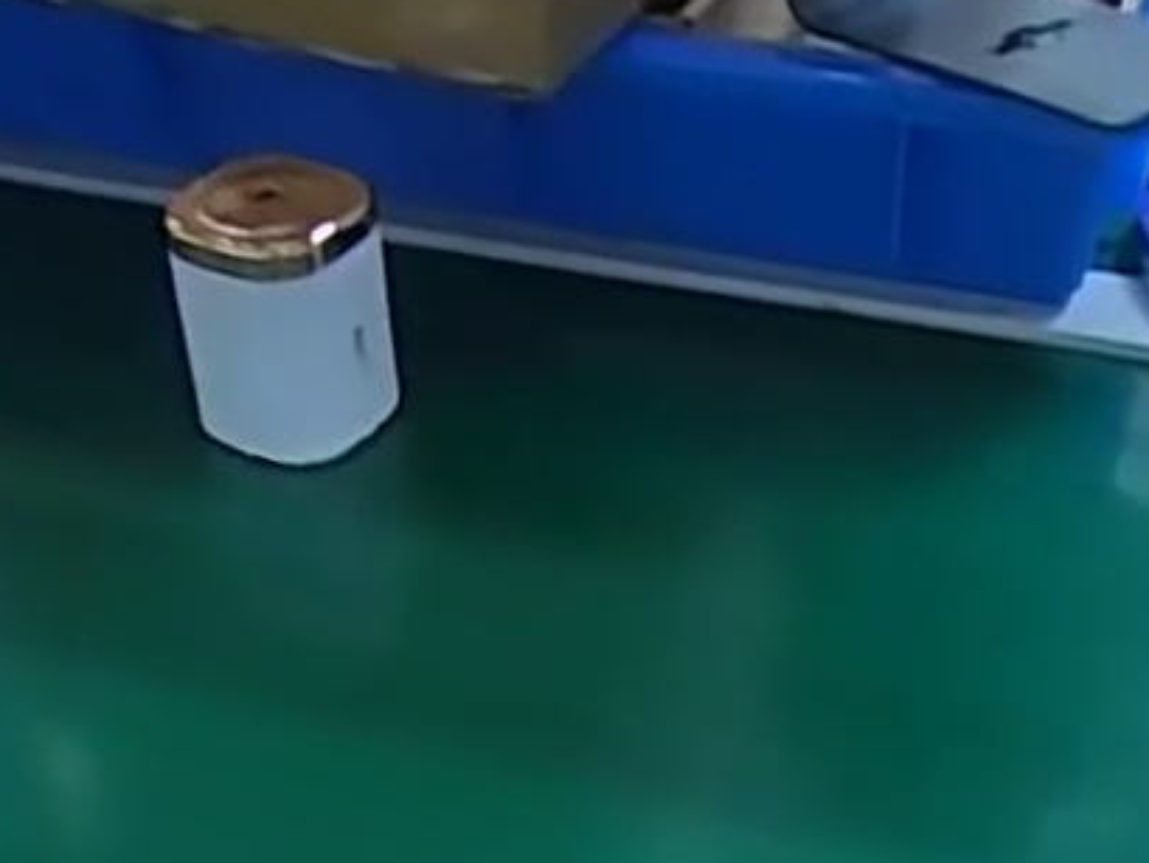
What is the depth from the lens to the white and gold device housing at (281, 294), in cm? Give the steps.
Edge pixels: (281, 156), (281, 466)
Physical size parallel to the image plane ≈ 9.3 cm
Size in the image = 466 - 156 = 310 px
Focal length ≈ 1960 px
Distance from the camera = focal length × physical size / size in the image = 1960 × 9.3 / 310 = 58.8 cm
